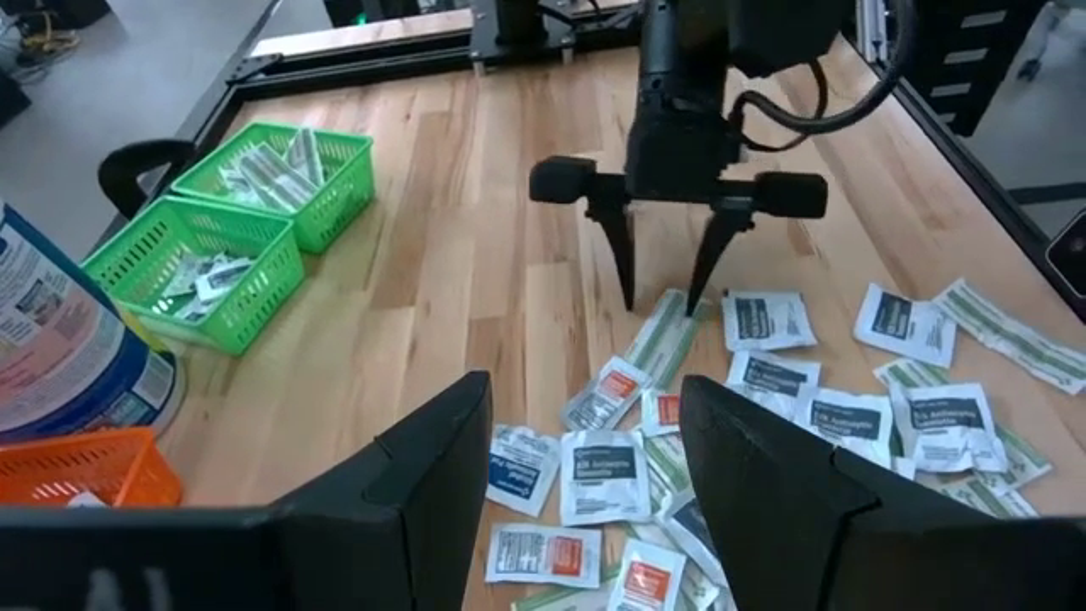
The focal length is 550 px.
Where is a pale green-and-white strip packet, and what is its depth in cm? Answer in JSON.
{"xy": [657, 350], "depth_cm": 37.5}
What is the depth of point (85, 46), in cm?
337.4
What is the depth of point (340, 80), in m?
0.683
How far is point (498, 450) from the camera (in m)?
0.342
